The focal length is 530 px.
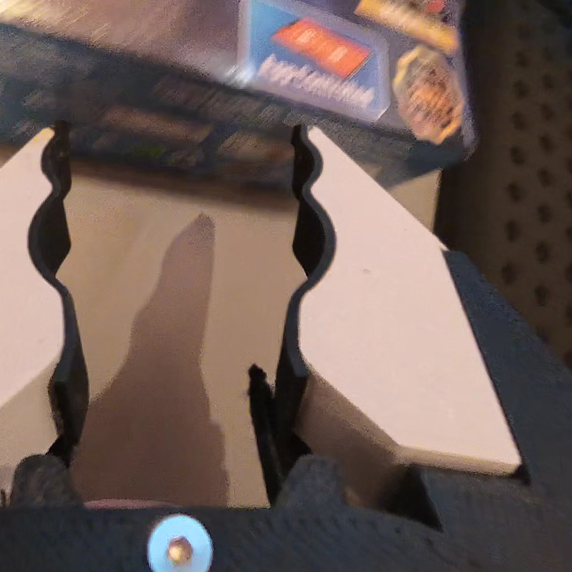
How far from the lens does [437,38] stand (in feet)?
0.60

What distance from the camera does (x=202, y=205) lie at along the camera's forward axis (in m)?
0.19

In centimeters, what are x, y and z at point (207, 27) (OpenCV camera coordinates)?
(-2.0, -6.8, 12.3)

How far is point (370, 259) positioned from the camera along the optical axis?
3.70 inches

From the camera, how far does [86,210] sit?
0.531ft

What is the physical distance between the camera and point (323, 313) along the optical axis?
0.08 metres

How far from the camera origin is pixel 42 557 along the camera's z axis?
51 millimetres

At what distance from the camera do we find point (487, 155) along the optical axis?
27.3 centimetres

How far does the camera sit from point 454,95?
0.18m

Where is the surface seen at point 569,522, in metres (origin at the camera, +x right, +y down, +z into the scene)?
(0.028, 0.022, 0.068)

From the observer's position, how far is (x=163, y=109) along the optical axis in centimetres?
13.5
